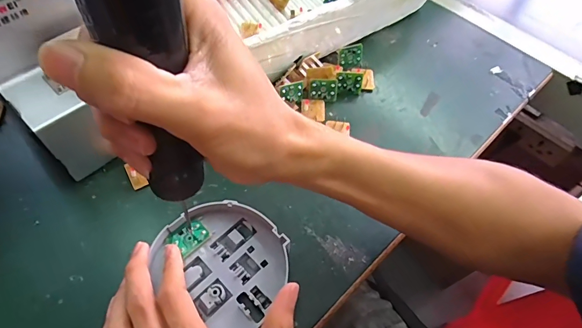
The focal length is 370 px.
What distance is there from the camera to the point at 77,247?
29.8 cm

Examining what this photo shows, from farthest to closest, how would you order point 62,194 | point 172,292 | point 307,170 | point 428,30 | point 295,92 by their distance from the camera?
point 428,30, point 295,92, point 62,194, point 172,292, point 307,170

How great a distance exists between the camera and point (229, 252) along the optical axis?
0.292 metres

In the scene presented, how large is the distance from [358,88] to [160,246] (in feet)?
0.842

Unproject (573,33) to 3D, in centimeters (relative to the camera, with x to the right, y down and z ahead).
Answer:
(73.4, -33.8, 95.4)

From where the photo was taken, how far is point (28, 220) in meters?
0.307

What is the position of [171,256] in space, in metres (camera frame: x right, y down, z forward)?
(-0.089, 0.069, 0.272)

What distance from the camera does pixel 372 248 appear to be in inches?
12.24

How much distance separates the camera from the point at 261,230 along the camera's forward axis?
29.8cm

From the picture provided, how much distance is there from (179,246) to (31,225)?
130 millimetres

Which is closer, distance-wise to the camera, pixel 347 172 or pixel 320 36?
pixel 347 172

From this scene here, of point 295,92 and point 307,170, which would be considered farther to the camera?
point 295,92

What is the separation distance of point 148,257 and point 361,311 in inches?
13.22

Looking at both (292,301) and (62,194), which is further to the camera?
(62,194)

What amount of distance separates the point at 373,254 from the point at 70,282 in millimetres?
241

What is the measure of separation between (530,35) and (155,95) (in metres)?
1.254

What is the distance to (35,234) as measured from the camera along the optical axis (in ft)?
0.991

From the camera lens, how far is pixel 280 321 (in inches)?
9.61

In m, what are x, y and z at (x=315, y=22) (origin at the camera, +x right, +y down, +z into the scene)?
(0.024, -0.139, 0.361)

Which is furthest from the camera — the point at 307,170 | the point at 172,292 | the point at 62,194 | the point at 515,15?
the point at 515,15

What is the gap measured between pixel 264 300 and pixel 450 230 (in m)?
0.142

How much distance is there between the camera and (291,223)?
319mm

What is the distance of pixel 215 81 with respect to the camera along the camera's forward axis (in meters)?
0.158
